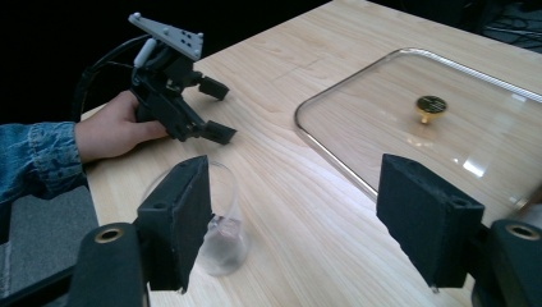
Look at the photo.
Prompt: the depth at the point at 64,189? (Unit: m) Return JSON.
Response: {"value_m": 0.344}

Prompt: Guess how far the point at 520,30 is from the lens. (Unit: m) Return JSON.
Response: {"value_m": 1.497}

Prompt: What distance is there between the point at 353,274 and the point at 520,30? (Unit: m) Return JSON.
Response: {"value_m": 1.959}

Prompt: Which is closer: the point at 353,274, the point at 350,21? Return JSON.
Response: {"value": "point at 353,274"}

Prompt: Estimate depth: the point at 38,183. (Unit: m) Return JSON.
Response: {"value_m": 0.319}

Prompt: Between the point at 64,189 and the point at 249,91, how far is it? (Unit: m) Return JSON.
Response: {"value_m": 0.278}

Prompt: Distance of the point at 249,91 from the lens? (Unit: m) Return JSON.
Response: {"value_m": 0.426}

